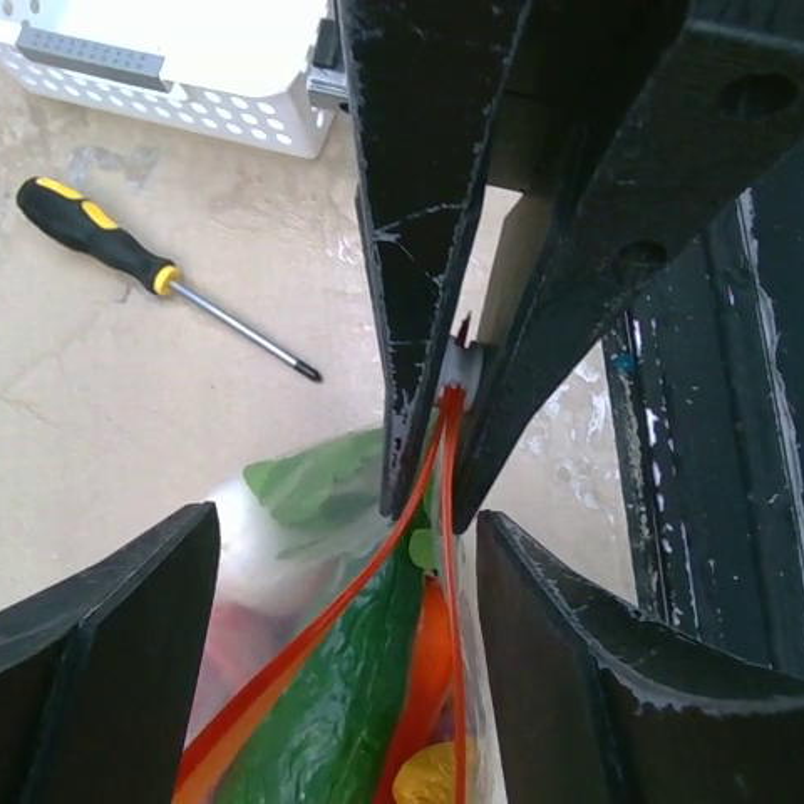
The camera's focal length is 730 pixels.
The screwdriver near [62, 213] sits 32.0 centimetres from the gripper's fingertips.
